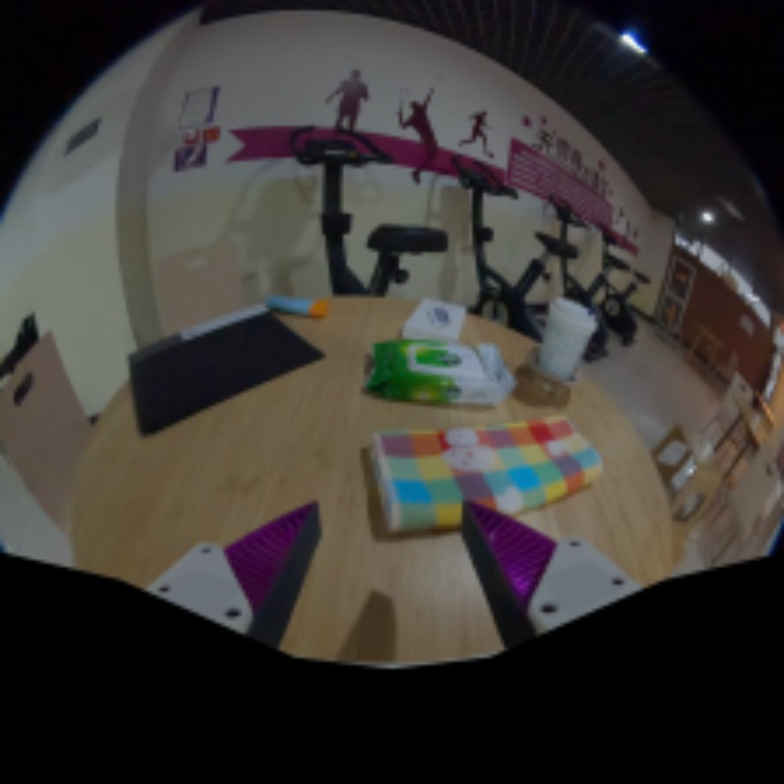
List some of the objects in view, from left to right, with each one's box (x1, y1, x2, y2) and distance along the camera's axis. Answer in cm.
1. black mat: [130, 312, 322, 434]; 38.9 cm
2. wooden chair: [154, 242, 245, 336]; 102.6 cm
3. blue and orange tube: [266, 298, 329, 318]; 60.9 cm
4. black exercise bike: [290, 126, 448, 298]; 109.7 cm
5. green wet wipes pack: [368, 340, 514, 406]; 43.1 cm
6. colorful checkered towel: [371, 416, 602, 532]; 29.8 cm
7. white tissue pack: [402, 298, 466, 343]; 60.1 cm
8. black exercise bike: [452, 154, 560, 343]; 190.4 cm
9. white cup: [539, 298, 595, 382]; 41.7 cm
10. black exercise bike: [550, 196, 609, 364]; 267.0 cm
11. black exercise bike: [598, 224, 651, 346]; 337.4 cm

